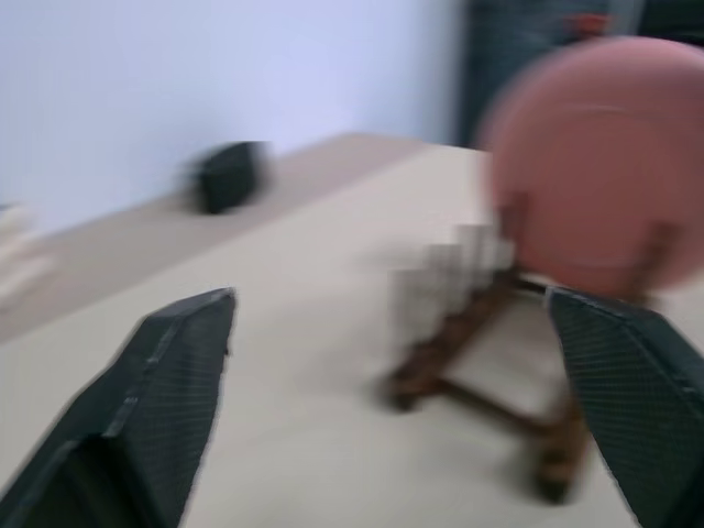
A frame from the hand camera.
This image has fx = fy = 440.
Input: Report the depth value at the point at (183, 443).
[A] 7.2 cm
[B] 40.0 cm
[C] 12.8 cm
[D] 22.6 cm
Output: [A]
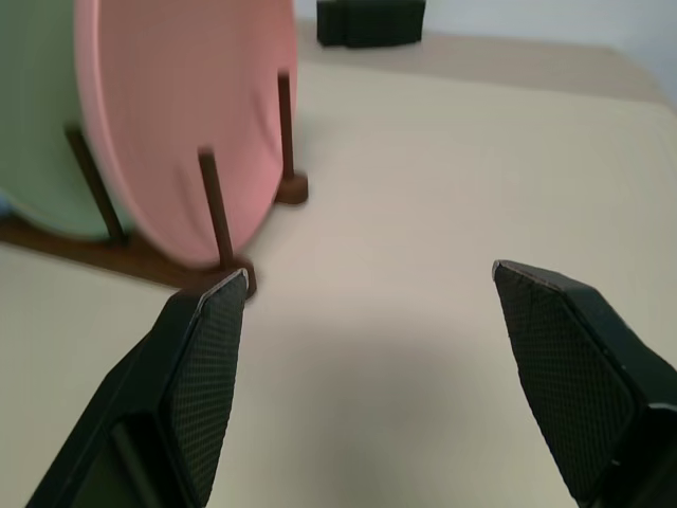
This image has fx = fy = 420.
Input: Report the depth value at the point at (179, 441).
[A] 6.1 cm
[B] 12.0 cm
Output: [A]
